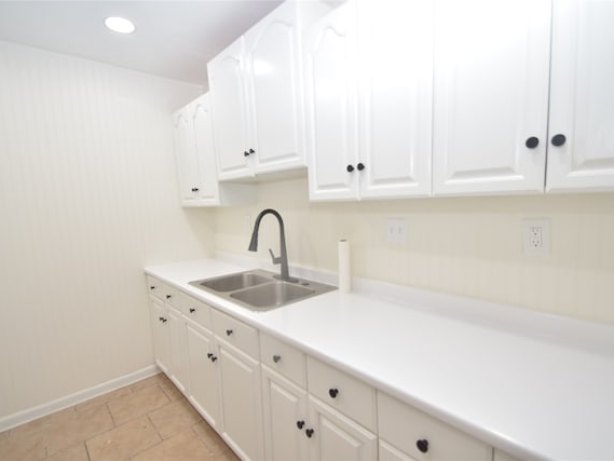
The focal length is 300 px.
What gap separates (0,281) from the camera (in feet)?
6.43

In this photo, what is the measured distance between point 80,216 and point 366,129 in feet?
7.08

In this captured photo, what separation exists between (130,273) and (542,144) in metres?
2.68

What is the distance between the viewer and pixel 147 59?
7.11ft

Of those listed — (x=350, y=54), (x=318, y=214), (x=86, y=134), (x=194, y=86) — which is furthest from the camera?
(x=194, y=86)

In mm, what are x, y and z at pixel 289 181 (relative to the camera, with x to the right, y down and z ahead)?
(-111, -324, 1987)

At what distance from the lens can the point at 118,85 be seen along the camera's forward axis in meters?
2.29

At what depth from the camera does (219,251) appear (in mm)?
2791

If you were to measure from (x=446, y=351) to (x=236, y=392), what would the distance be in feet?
3.42

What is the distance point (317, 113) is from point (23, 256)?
7.06 ft

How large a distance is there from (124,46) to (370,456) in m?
2.57

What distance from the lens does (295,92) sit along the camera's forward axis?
4.51 ft

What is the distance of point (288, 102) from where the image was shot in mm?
1411

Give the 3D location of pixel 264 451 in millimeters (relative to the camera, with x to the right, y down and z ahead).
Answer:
(-184, 983, 1325)

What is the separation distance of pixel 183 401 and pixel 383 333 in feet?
6.01

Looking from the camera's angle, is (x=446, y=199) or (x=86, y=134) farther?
(x=86, y=134)

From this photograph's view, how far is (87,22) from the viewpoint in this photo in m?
1.70

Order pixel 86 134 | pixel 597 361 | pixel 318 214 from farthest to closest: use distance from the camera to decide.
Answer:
1. pixel 86 134
2. pixel 318 214
3. pixel 597 361

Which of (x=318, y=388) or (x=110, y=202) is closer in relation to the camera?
(x=318, y=388)

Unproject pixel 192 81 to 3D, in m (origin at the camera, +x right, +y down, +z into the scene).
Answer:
(-0.98, -1.28, 2.60)

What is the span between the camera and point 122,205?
2361 millimetres

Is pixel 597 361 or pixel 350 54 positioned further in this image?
pixel 350 54

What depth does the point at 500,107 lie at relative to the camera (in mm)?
810
